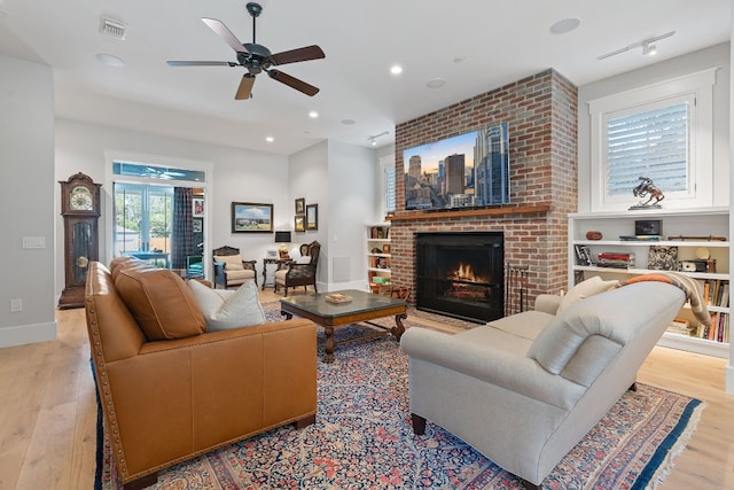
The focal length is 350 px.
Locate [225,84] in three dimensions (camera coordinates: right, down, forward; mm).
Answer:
(-1683, -1908, 4117)

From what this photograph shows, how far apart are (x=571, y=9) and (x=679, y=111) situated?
171 centimetres

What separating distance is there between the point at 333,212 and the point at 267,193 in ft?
6.10

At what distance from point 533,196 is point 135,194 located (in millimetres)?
8104

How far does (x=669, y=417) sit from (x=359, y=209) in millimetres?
5585

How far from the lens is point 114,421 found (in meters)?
1.42

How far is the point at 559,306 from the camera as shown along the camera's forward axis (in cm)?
278

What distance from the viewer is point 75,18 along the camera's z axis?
9.41ft

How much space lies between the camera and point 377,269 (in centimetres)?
693

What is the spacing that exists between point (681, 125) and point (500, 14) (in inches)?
87.1

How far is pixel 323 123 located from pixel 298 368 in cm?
454

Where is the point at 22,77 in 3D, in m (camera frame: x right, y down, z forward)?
(-3.53, -1.72, 3.55)

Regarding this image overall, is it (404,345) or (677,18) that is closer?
(404,345)

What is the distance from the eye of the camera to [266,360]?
5.87 ft

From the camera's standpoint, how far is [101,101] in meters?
4.72

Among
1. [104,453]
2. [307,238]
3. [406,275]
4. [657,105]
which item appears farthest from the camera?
[307,238]

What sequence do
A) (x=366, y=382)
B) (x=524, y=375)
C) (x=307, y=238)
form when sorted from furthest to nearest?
(x=307, y=238) → (x=366, y=382) → (x=524, y=375)

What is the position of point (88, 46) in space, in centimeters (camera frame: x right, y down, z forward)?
(-264, -188, 329)

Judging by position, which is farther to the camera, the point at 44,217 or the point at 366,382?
the point at 44,217

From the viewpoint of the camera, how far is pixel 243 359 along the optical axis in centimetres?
172

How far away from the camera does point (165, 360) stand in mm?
1510

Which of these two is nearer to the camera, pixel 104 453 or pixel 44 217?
pixel 104 453

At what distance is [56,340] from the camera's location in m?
3.68
